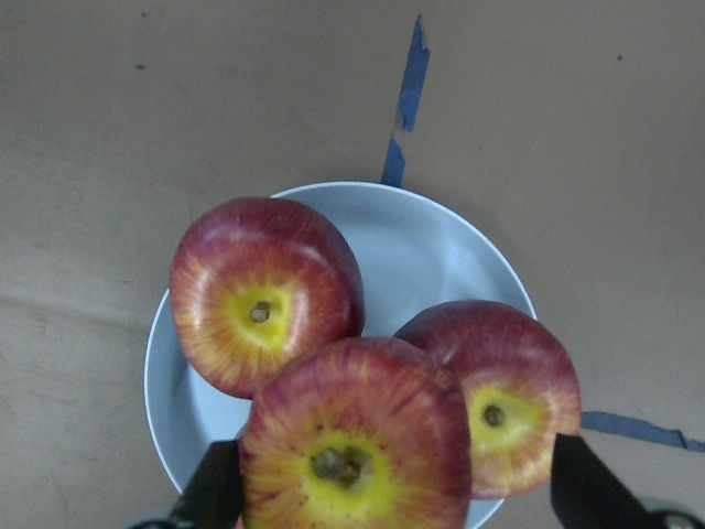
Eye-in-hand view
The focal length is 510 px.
[INFO] the spot at pixel (123,283) or the spot at pixel (303,358) in front: The spot at pixel (303,358)
[INFO] depth at the spot at pixel (418,86): 24.1 cm
[INFO] the spot at pixel (618,306) camera range: 24.9 cm
[INFO] the spot at pixel (678,489) z distance from camera: 25.6 cm
[INFO] straight-line distance the spot at pixel (303,358) to the spot at pixel (418,86): 15.6 cm
[INFO] the spot at pixel (117,325) range from camera: 24.8 cm
